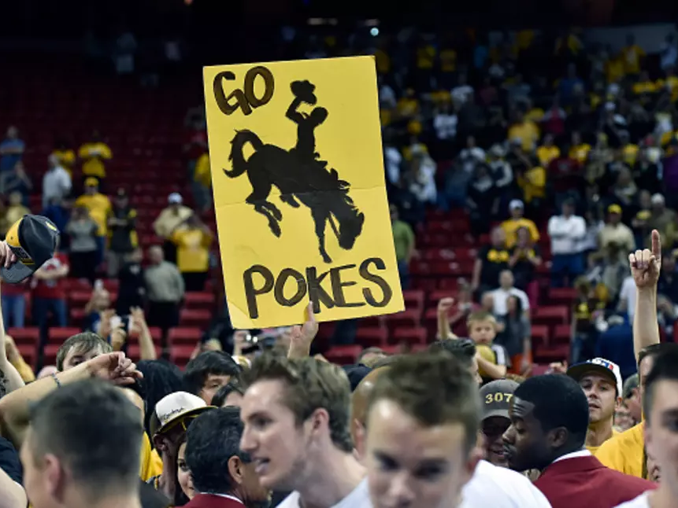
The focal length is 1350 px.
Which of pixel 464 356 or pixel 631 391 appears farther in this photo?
pixel 631 391

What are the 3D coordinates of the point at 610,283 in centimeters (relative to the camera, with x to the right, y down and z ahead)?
(341, 37, 1701)

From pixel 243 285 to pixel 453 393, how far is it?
3477mm

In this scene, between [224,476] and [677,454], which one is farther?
[224,476]

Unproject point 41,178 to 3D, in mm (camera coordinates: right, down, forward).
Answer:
(-4853, -1226, 21995)

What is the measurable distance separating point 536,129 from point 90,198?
755 cm

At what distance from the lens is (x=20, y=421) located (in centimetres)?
471

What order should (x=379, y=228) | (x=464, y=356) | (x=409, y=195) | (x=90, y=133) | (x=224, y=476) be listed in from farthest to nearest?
1. (x=90, y=133)
2. (x=409, y=195)
3. (x=379, y=228)
4. (x=464, y=356)
5. (x=224, y=476)

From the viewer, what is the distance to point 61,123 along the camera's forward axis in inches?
963

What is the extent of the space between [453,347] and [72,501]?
2998 millimetres

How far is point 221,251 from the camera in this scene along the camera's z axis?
22.6 feet

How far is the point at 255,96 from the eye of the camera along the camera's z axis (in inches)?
284

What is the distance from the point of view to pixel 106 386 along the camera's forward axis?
137 inches

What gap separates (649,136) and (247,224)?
14.5m

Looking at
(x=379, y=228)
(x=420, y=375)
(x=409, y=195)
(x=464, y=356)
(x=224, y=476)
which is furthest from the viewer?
(x=409, y=195)

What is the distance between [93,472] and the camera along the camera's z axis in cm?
328

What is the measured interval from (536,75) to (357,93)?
59.0 ft

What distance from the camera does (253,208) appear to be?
6997 millimetres

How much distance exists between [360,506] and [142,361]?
11.6ft

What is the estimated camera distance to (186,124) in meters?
24.2

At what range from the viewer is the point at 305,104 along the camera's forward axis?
7.19m

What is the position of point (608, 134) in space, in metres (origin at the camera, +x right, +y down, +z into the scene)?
(4.23, -1.89, 21.27)

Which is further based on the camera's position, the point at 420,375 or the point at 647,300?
the point at 647,300
